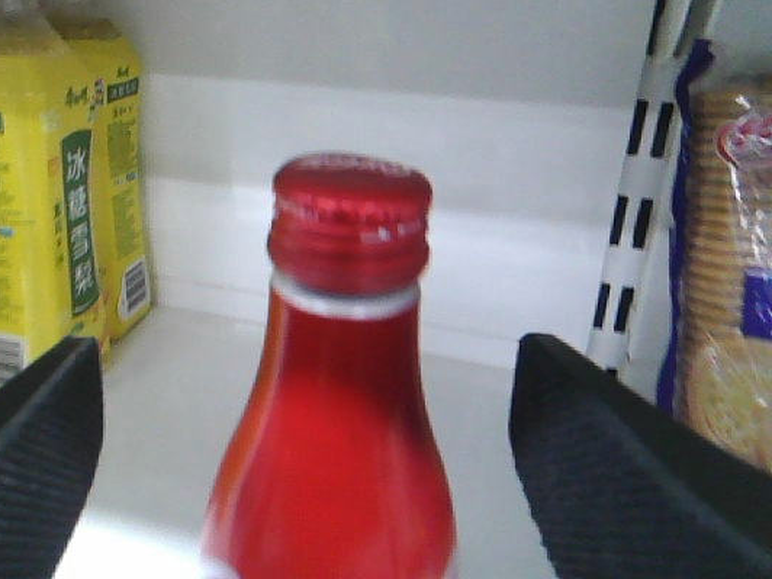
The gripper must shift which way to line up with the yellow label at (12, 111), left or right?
Left
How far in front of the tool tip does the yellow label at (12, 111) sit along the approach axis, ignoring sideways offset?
0.205 meters
